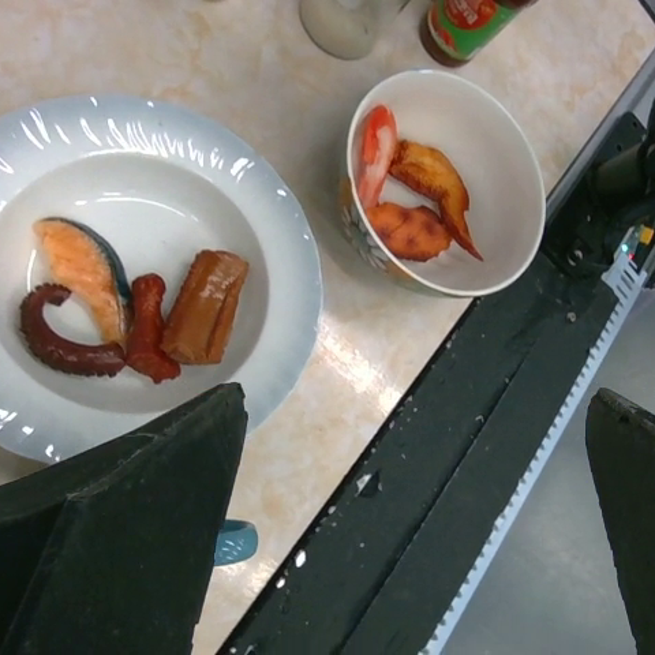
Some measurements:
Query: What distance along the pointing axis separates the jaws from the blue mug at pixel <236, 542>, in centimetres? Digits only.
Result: 2.1
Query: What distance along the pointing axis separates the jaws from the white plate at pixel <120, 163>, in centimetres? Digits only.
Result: 20.5
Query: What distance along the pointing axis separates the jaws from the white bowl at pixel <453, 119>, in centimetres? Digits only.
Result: 31.5
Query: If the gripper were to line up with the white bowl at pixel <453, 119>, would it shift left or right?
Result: right
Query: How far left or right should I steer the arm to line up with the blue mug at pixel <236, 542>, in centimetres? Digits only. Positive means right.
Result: -8.3
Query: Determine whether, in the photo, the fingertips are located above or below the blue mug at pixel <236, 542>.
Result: above
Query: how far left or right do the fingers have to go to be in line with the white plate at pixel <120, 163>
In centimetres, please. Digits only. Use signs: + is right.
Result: -16.5
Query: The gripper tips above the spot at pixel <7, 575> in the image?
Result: yes
